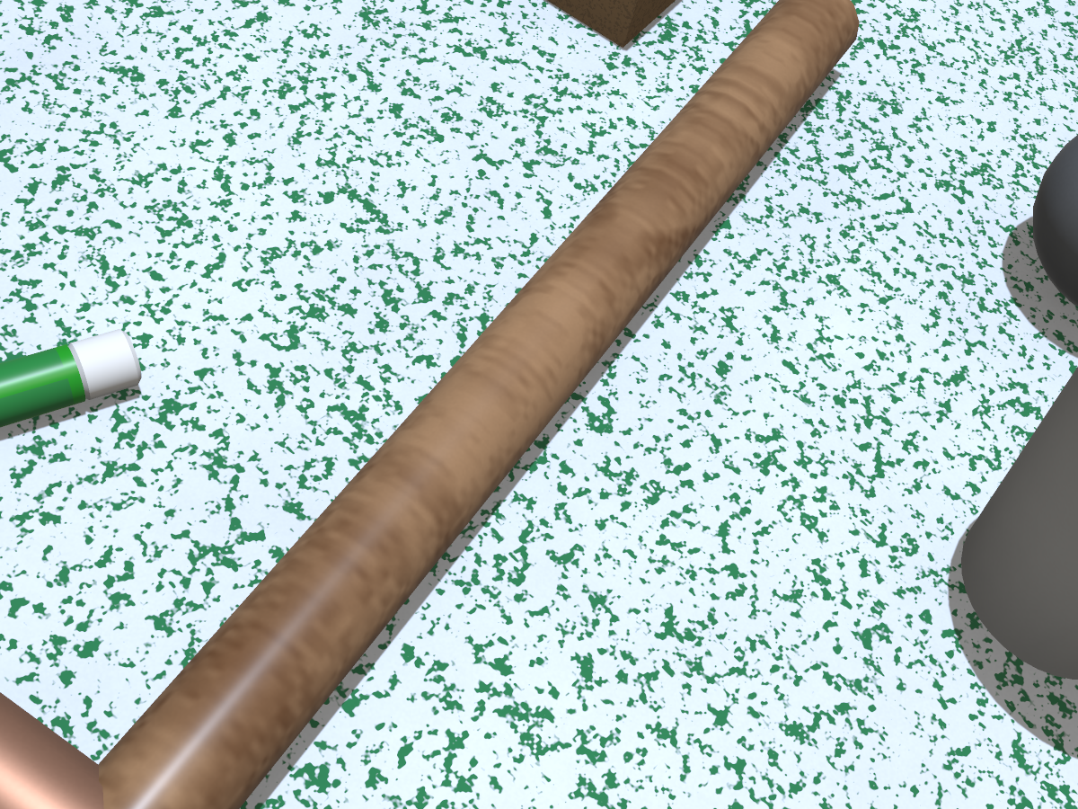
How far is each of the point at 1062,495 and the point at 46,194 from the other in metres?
0.24

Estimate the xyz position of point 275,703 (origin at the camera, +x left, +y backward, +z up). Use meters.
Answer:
(0.048, -0.257, -0.054)

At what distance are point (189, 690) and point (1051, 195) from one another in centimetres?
24.6

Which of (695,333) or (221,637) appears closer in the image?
(221,637)

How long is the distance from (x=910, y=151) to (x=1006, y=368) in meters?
0.08

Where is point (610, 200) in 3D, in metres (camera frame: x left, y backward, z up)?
(-0.017, -0.344, 0.050)

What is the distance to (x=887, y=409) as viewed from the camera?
353 millimetres

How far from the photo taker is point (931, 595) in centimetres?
32.5

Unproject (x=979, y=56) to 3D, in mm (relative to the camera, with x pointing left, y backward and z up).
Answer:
(-137, -439, 108)

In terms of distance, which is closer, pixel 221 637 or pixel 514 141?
pixel 221 637

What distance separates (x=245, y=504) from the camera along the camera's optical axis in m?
0.30

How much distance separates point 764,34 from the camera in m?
0.39

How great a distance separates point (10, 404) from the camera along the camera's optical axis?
296mm

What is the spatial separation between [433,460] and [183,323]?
0.08m

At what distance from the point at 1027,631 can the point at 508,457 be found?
0.396 ft

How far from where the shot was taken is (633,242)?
13.17 inches

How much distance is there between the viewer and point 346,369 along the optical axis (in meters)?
0.33

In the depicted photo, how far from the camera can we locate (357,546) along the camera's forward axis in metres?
0.28

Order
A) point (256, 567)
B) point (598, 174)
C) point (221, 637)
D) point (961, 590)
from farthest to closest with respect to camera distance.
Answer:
point (598, 174) → point (961, 590) → point (256, 567) → point (221, 637)

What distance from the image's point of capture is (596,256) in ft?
1.08

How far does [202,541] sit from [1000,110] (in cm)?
27.2

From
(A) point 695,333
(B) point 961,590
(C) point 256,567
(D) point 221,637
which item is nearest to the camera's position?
(D) point 221,637
